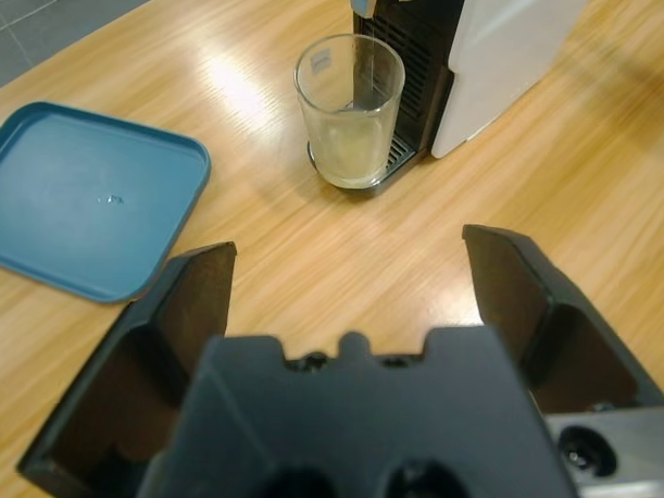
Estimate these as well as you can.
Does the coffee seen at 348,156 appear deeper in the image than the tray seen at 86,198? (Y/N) N
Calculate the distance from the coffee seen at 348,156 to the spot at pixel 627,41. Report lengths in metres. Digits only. 0.395
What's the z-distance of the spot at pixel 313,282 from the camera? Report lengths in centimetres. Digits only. 27.4
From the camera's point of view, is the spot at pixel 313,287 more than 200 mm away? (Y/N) Y
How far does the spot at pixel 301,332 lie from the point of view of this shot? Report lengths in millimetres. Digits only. 258
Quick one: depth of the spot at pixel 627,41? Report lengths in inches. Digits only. 14.4
